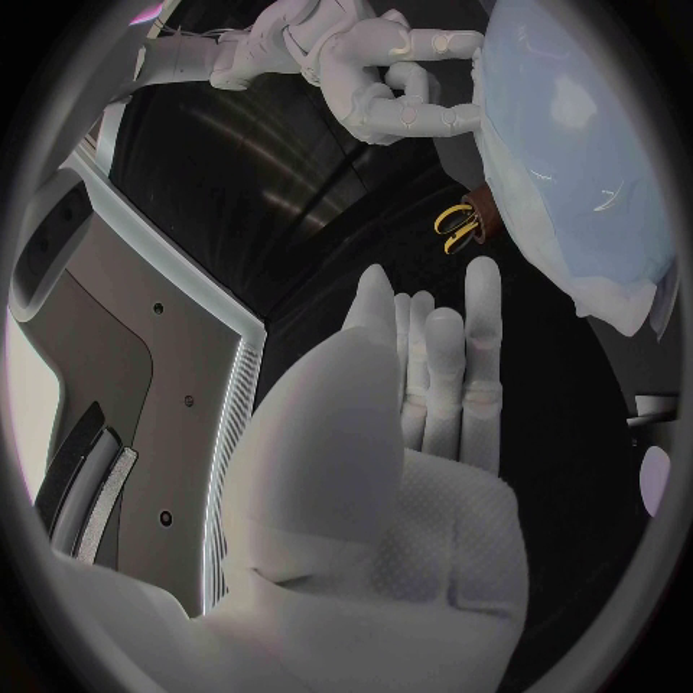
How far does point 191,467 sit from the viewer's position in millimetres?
899

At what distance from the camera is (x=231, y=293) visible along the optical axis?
1.461m

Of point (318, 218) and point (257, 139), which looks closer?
point (257, 139)

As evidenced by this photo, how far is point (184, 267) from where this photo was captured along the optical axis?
1.105 m

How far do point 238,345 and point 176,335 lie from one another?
494 mm

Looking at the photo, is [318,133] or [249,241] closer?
[318,133]

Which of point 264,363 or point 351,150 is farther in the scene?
point 264,363

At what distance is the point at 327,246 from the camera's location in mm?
1278

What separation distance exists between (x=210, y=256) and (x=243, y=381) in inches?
32.31

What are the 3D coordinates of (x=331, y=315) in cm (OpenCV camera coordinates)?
(-10.7, -14.9, 114.6)

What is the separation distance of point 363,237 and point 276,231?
57.4 centimetres

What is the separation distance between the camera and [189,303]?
1119mm

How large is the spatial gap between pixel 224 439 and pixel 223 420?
10.5cm

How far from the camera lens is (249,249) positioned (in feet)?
4.008

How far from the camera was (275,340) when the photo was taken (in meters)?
1.542

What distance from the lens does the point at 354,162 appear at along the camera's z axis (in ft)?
2.981

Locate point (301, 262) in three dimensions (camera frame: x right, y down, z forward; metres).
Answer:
(-0.351, -0.495, 1.345)

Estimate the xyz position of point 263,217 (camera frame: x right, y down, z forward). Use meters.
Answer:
(-0.551, -0.667, 1.080)

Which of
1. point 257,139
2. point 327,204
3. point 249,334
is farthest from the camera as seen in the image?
point 249,334

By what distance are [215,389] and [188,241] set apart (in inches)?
35.62

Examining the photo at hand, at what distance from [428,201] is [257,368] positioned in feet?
5.064

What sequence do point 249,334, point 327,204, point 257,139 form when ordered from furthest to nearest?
point 249,334 → point 327,204 → point 257,139

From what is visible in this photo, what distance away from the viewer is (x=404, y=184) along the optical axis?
3.251 feet
